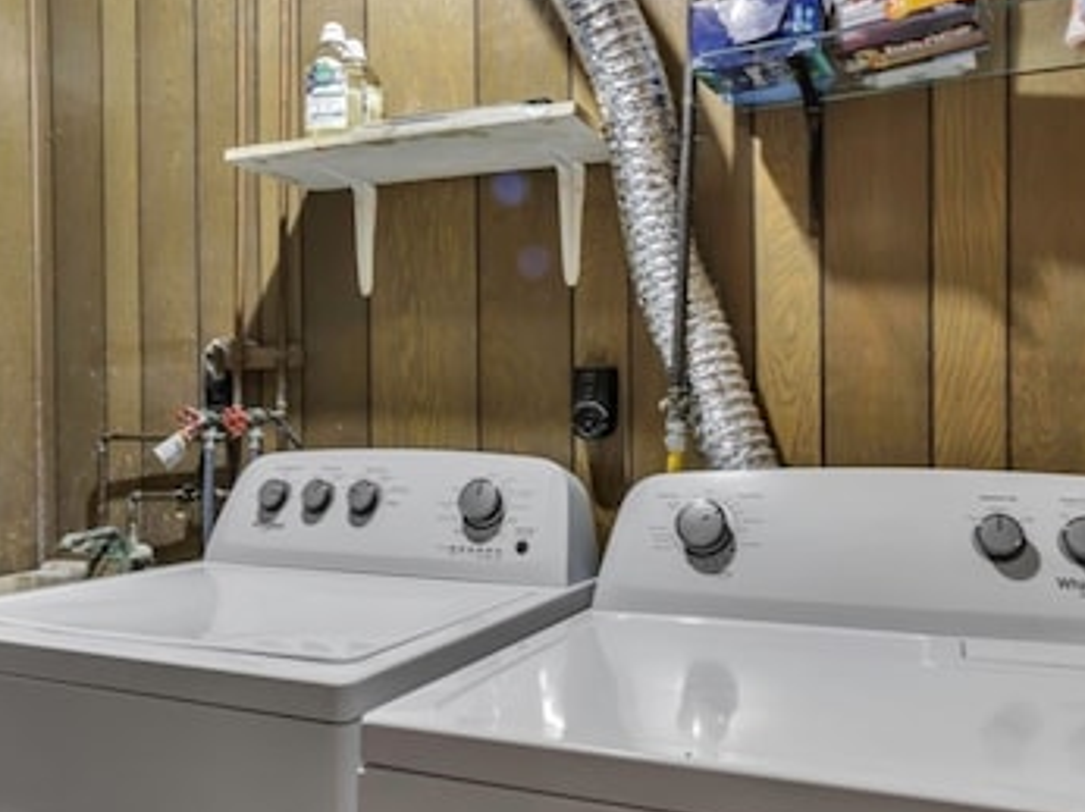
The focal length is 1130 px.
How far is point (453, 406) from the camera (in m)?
1.698
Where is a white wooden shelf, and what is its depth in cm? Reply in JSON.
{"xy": [440, 161], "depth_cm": 160.2}
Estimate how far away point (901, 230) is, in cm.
143.9
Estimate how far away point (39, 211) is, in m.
2.015
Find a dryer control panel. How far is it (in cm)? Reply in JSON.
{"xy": [917, 556], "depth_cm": 118.5}
